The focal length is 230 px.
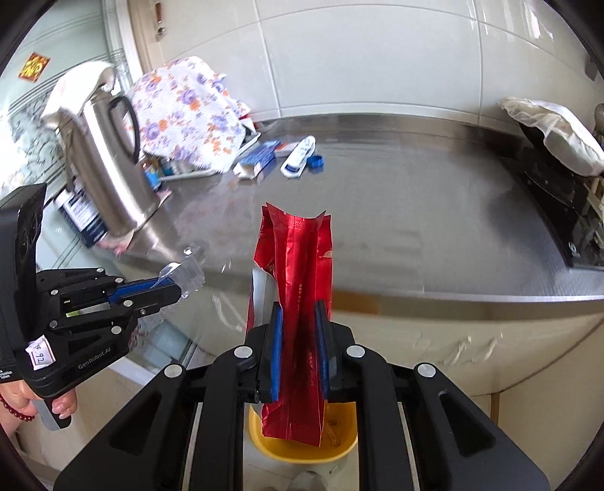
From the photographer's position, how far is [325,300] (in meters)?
0.124

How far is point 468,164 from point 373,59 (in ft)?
1.130

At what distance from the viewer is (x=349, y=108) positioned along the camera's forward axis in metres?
0.535

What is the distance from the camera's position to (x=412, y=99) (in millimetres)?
461

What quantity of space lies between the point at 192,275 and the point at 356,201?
239mm

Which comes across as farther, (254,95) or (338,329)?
(254,95)

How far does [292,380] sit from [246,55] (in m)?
0.732

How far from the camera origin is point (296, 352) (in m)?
0.109

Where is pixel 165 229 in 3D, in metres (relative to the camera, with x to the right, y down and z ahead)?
(-0.243, -0.034, 0.364)

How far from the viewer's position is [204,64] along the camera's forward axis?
44.5 centimetres

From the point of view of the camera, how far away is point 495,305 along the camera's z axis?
0.175 meters

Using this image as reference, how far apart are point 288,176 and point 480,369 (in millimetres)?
576

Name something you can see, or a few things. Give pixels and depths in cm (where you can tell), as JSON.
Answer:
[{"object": "yellow bin", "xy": [302, 450]}, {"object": "steel kettle", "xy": [109, 170], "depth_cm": 32.2}, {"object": "clear plastic tray", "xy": [187, 270]}, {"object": "red foil bag", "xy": [298, 261], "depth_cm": 13.4}]

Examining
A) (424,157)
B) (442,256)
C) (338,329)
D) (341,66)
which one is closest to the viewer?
(338,329)

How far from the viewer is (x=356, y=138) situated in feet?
1.678

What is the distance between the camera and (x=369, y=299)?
22.2 centimetres

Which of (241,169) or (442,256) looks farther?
(241,169)

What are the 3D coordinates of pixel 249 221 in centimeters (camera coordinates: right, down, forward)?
(-7.6, -4.0, 33.1)
